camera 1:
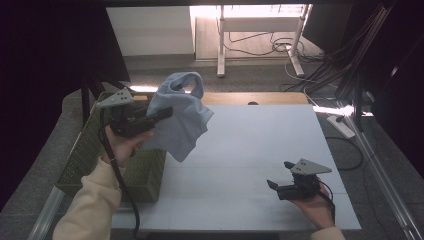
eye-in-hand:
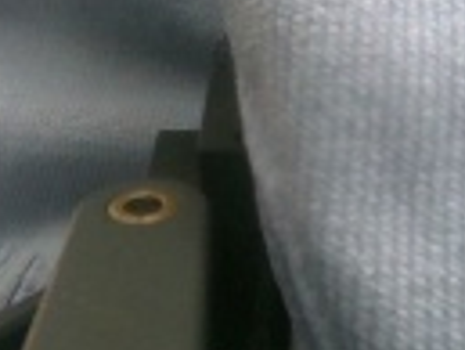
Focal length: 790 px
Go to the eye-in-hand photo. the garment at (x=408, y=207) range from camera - 7.3 cm.
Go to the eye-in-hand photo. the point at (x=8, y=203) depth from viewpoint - 13.7 cm.
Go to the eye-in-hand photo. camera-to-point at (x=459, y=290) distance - 7.4 cm.
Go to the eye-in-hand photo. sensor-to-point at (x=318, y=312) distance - 7.8 cm.
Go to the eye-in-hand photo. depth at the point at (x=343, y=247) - 7.5 cm.
